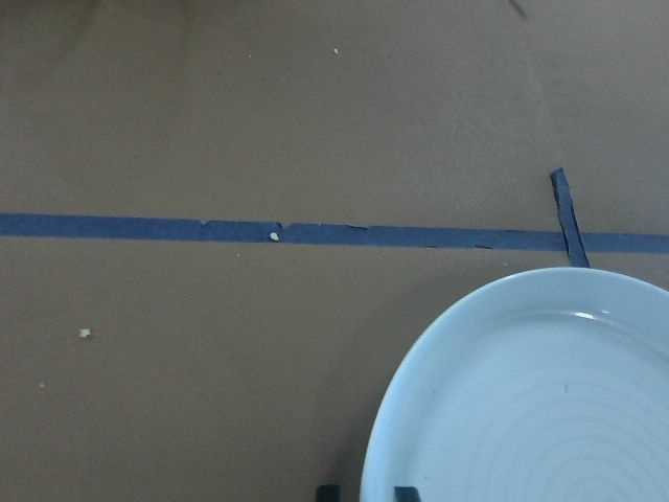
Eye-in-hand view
Prompt: distance from camera to the point at 50,218?
Response: Roughly 18.9 centimetres

Prompt: Depth check: is the point at 607,293 in front of the point at 294,97 from the camera's point of view?
Response: Yep

Prompt: If I'm looking through this camera, how far away is the point at 646,329?
Response: Roughly 19.7 centimetres

Prompt: Check whether the distance from the camera to the point at 602,432 is below 42 centimetres.
Response: Yep

Prompt: Tell me the distance from the viewpoint to the point at 199,254.
Response: Roughly 19.3 centimetres

Prompt: does the point at 586,459 sit further than 40 centimetres away from the lens
Response: Nope

